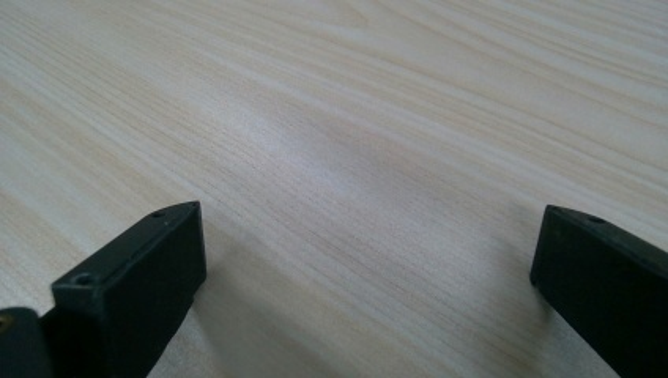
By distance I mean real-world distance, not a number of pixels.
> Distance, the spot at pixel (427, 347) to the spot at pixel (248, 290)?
about 5.0 cm
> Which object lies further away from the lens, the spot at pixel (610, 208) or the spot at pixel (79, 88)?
the spot at pixel (79, 88)
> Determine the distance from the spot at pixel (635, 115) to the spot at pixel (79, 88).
about 20.6 cm
